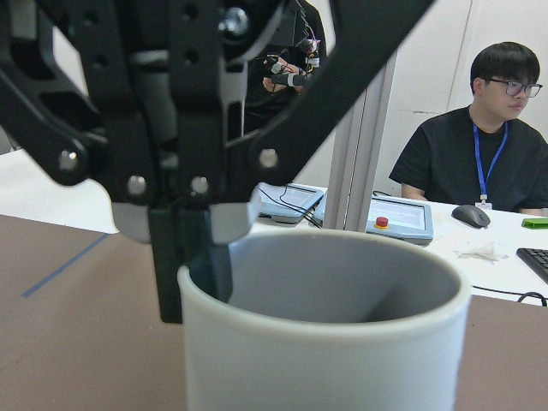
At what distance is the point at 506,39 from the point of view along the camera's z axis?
2.113m

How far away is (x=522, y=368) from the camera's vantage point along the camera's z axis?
0.460m

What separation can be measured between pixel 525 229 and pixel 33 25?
4.105 feet

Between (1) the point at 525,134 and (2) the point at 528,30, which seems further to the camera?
(2) the point at 528,30

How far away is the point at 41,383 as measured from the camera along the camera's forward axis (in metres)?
0.395

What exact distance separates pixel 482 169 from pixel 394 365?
4.935 ft

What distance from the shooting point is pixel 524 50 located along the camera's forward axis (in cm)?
127.2

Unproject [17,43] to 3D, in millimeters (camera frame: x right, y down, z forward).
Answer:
(-69, -43, 106)

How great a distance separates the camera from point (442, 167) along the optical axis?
4.708 ft

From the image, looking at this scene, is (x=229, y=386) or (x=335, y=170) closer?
(x=229, y=386)

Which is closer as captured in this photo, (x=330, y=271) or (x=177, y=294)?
(x=177, y=294)

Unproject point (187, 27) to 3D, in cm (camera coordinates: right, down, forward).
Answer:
(-2.0, -4.1, 9.2)

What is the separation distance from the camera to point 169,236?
0.376 feet

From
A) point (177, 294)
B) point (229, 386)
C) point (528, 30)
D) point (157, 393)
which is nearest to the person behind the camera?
point (229, 386)

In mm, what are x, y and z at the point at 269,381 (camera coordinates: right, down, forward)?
(-1, 40, 88)

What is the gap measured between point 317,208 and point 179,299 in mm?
951

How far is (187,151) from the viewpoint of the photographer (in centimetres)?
10.5

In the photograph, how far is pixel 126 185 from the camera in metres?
0.109

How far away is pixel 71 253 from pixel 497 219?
1.106 meters

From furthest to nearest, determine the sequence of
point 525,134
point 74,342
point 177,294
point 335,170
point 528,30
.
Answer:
point 528,30
point 525,134
point 335,170
point 74,342
point 177,294

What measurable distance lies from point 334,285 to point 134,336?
37.4cm

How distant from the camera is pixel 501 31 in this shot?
2100mm

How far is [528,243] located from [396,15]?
3.699 ft
